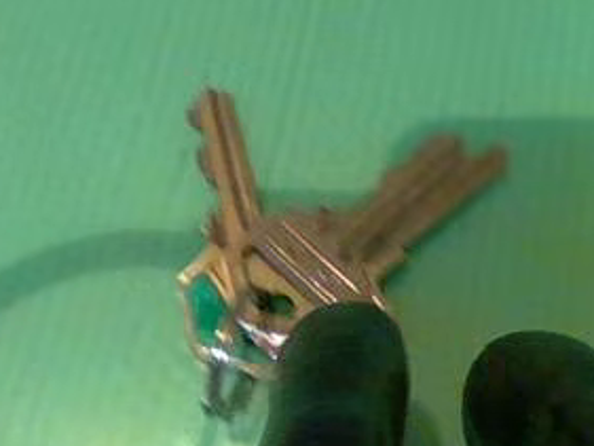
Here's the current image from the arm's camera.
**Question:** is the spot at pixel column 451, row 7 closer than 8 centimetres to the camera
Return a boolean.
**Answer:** False

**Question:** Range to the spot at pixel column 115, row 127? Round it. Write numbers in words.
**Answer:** Fourteen centimetres

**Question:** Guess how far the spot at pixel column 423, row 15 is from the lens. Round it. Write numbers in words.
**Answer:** Fourteen centimetres

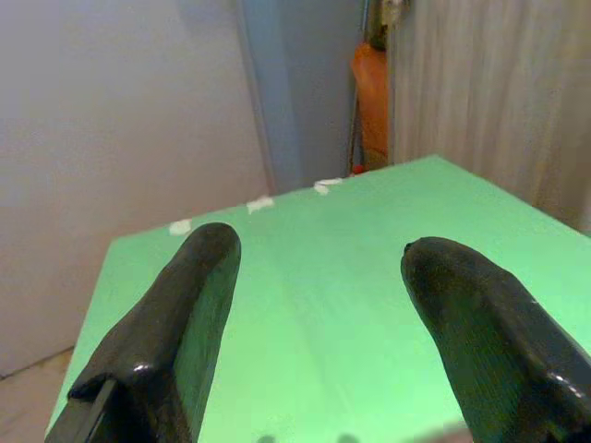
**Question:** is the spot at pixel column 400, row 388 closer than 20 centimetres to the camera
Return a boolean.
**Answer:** False

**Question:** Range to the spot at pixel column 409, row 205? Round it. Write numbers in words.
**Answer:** Fifty-five centimetres

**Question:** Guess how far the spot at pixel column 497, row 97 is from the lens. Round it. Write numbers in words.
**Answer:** Sixty-five centimetres

